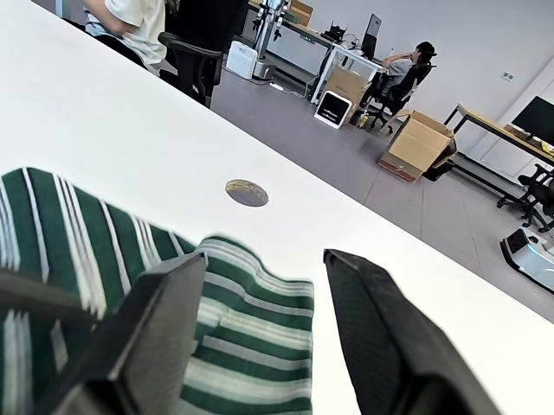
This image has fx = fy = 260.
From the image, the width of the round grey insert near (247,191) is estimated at 51 mm.
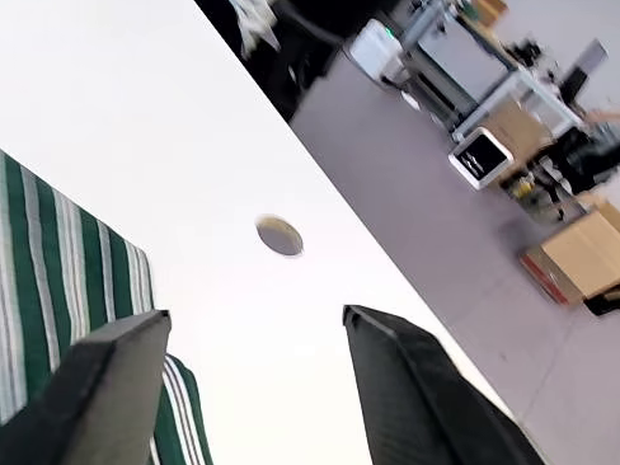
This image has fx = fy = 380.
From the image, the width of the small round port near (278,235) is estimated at 51 mm.
